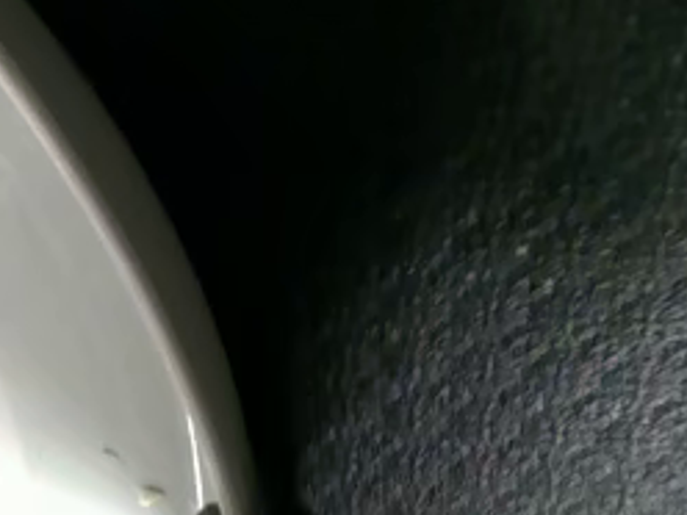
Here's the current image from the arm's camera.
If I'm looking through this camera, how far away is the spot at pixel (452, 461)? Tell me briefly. The range from the camera to the spot at pixel (452, 461) is 96 mm.
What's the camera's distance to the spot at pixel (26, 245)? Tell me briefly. The camera is separated from the spot at pixel (26, 245) by 91 mm.
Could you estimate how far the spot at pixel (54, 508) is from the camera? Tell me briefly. The spot at pixel (54, 508) appears at a camera distance of 106 mm.
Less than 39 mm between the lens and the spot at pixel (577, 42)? Nope
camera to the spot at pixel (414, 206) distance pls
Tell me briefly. The distance from the camera to the spot at pixel (414, 206) is 83 mm.
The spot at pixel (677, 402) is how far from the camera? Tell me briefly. The spot at pixel (677, 402) is at a depth of 87 mm.
